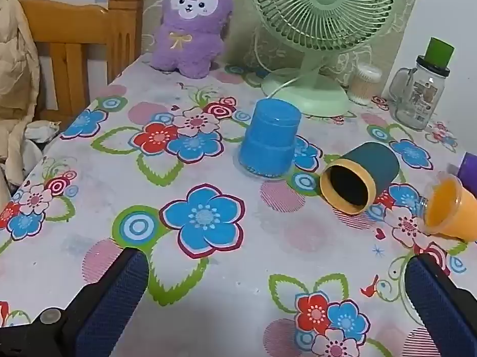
Q: Between the claim that the blue cup at (266, 149) is further left than the orange cup at (452, 211) and the claim that the orange cup at (452, 211) is further left than the blue cup at (266, 149), which is correct, the second claim or the first claim?
A: the first claim
Q: If a slot were just wide enough for the orange cup at (452, 211) to pass through, could the purple plush toy pass through it too?
A: no
Q: To carry something from the orange cup at (452, 211) over to the purple plush toy, which direction in the camera image does the arm travel, left or right?
A: left
Q: In 'the purple plush toy is ___ the camera than the orange cup at (452, 211)', which phrase, farther from or closer to, would make the sentence right?
A: farther from
Q: Counting pixel rows from the top of the image, which of the purple plush toy or the blue cup at (266, 149) has the higher row index?
A: the blue cup
Q: For a product photo, which of the purple plush toy or the blue cup at (266, 149) would need the bigger light tent?
A: the purple plush toy
